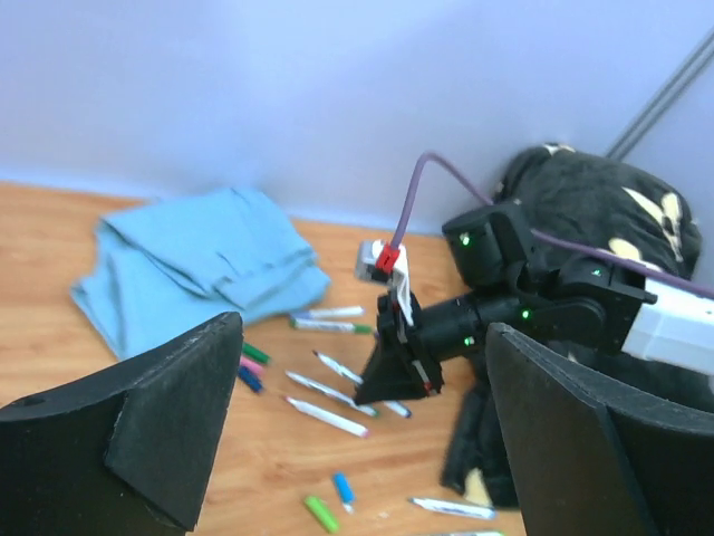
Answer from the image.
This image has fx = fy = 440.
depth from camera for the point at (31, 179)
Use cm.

60.4 cm.

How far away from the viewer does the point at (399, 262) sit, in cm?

39.0 cm.

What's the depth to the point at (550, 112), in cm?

80.6 cm.

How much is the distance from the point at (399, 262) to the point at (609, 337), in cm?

18.1 cm.

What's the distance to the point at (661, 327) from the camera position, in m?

0.325 m.

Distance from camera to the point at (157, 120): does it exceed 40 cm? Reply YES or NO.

YES.

